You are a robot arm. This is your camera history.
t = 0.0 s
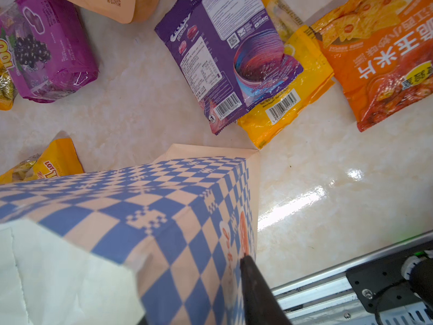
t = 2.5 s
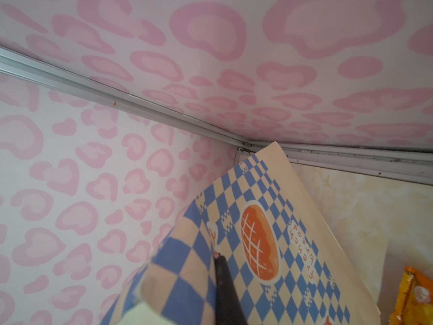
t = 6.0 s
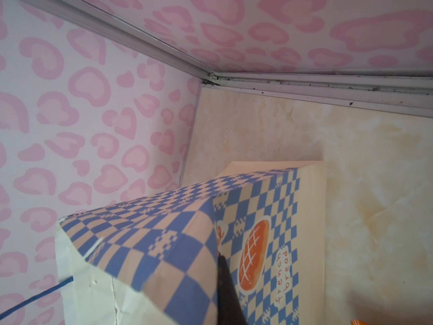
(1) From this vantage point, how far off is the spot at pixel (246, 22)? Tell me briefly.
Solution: Somewhere near 252 mm.
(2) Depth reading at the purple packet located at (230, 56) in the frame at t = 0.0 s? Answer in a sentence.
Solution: The depth is 220 mm.
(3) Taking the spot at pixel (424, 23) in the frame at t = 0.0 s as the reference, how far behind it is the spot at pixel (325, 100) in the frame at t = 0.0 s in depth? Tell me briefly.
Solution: About 78 mm further away.
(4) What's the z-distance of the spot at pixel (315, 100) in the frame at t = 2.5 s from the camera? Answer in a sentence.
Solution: The depth is 248 mm.
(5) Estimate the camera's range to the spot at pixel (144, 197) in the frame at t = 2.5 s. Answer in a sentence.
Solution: I'd say 458 mm.
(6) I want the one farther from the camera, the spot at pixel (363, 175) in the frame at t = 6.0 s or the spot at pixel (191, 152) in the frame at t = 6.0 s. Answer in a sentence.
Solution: The spot at pixel (191, 152) in the frame at t = 6.0 s sits farther back.
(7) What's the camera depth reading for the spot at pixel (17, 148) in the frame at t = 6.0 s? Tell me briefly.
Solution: Approximately 323 mm.
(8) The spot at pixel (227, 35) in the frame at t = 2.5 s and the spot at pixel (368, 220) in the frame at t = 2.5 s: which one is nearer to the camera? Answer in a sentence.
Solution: The closer one is the spot at pixel (227, 35) in the frame at t = 2.5 s.
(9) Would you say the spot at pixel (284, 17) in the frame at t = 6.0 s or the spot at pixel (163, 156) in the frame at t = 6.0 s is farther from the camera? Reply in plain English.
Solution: The spot at pixel (163, 156) in the frame at t = 6.0 s, by depth.
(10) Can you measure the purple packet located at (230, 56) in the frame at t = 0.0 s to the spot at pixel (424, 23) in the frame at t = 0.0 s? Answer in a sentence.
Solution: It's about 197 mm.
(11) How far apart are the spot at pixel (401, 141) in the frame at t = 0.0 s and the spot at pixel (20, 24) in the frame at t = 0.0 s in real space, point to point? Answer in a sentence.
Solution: It's about 618 mm.
